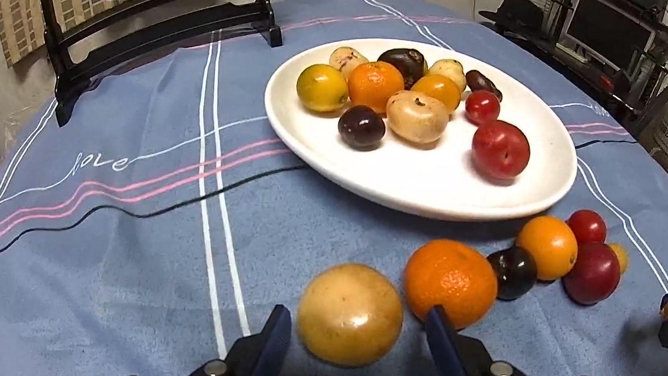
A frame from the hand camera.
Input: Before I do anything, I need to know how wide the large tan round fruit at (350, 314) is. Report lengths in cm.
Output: 4.5 centimetres
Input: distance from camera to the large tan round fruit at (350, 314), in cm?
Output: 11.6 centimetres
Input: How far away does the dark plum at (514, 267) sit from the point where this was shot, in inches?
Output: 5.4 inches
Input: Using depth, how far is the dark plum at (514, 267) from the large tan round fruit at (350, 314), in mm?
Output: 86 millimetres
